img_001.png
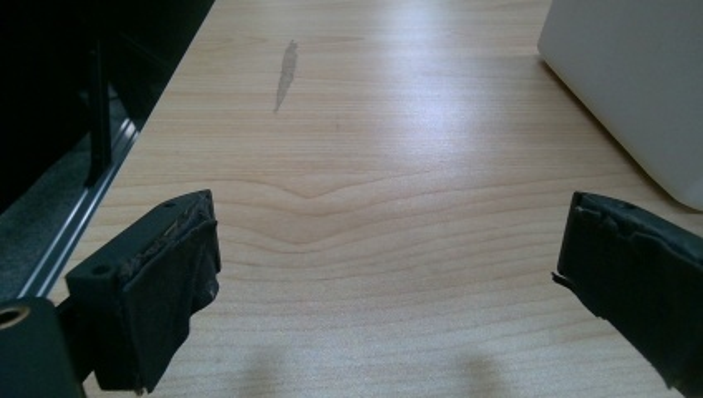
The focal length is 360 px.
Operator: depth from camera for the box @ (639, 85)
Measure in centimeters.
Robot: 16.6 centimeters
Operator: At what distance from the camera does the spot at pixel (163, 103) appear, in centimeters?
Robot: 20.5 centimeters
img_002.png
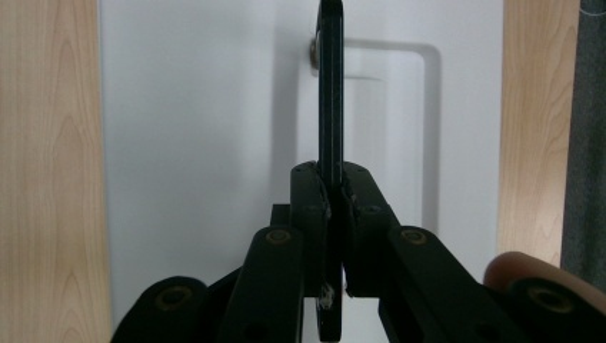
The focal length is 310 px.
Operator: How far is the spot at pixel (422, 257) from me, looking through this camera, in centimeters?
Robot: 6.5 centimeters
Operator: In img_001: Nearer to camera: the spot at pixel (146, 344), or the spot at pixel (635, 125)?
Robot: The spot at pixel (146, 344)
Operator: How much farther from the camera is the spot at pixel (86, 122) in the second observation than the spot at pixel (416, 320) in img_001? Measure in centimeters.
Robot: 12.6 centimeters
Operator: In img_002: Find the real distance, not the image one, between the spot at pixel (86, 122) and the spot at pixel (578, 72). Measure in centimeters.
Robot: 137.5 centimeters
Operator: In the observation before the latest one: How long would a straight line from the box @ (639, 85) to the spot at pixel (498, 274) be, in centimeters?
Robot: 11.8 centimeters
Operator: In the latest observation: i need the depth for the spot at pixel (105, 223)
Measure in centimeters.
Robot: 25.4 centimeters
